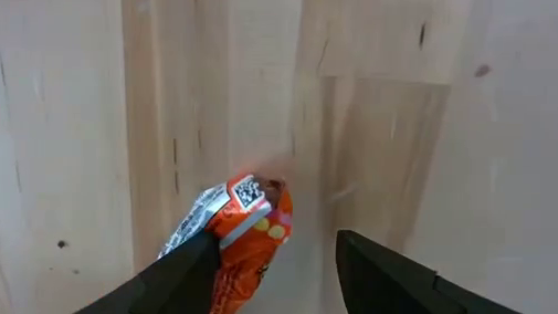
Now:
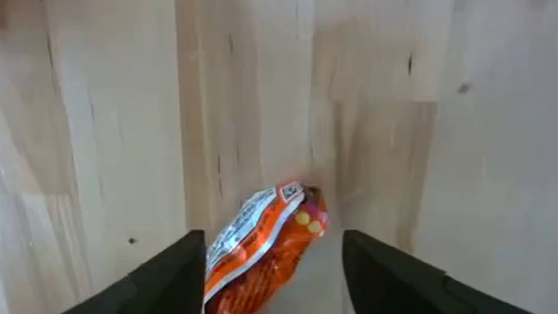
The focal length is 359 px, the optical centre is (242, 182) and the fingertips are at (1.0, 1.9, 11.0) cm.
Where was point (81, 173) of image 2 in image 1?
out of view
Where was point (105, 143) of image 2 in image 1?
[22, 117]
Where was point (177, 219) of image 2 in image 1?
[120, 222]
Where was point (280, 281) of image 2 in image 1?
[241, 297]
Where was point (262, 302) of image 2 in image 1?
out of view
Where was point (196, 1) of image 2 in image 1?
out of view
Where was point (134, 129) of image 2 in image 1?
[61, 101]
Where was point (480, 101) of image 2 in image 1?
[499, 86]
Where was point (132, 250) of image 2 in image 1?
[62, 256]
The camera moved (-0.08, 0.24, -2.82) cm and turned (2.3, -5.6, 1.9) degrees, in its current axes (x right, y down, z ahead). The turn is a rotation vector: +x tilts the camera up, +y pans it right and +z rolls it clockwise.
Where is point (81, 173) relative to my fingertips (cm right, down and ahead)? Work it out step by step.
Same point in image 1: out of view, so can't triangulate
Depth ≈ 14.0 cm
Right of the camera = (x - centre x) · depth / focal length = (81 - 242) · 14.0 / 359 = -6.3 cm
Down from the camera = (y - centre y) · depth / focal length = (173 - 182) · 14.0 / 359 = -0.4 cm
Offset = (right, down, depth) - fingertips = (-6.3, -0.4, 14.0) - (1.0, 1.9, 11.0) = (-7.3, -2.3, 3.0) cm
Would closing now pinch that exact spot? no
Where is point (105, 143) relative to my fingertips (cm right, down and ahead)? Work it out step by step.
Same point in image 1: (22, 117)
Lens distortion: small
Without the rotation = (22, 117) rotated by (-2.3, 5.6, -1.9) degrees = (67, 141)
Disparity in x = 67 - 105 = -38 px
Pixels from centre = 67 - 242 = -175 px
Depth = (focal length · move right - pixels from centre · move ahead) / disparity = (359 · (-0.08) - (-175) · (-2.82)) / (-38) = (-28.72 - 493.5) / (-38) = -522.22 / (-38) = 13.7 cm
Right of the camera = (x - centre x) · depth / focal length = (105 - 242) · 13.7 / 359 = -5.2 cm
Down from the camera = (y - centre y) · depth / focal length = (143 - 182) · 13.7 / 359 = -1.5 cm
Offset = (right, down, depth) - fingertips = (-5.2, -1.5, 13.7) - (1.0, 1.9, 11.0) = (-6.2, -3.4, 2.7) cm
Would closing now pinch that exact spot? no
